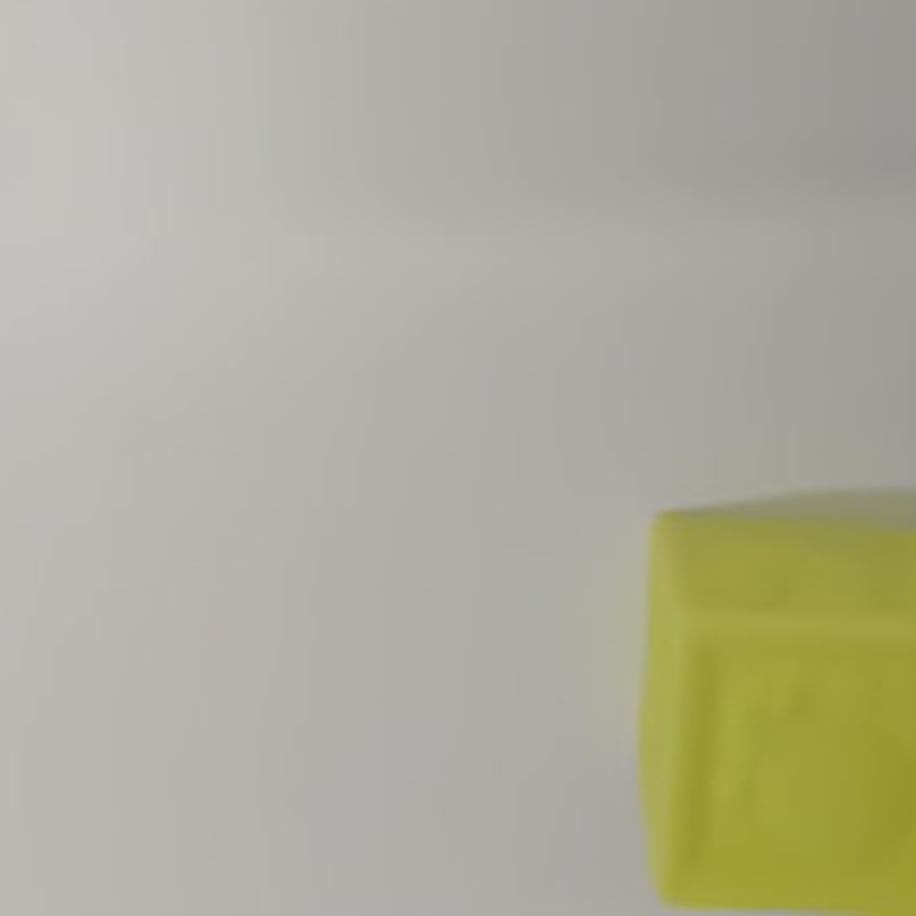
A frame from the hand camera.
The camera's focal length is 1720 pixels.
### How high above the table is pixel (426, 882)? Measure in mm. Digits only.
0

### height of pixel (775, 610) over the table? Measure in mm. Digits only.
45

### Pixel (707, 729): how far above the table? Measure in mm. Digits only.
50

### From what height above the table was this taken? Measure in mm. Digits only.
311

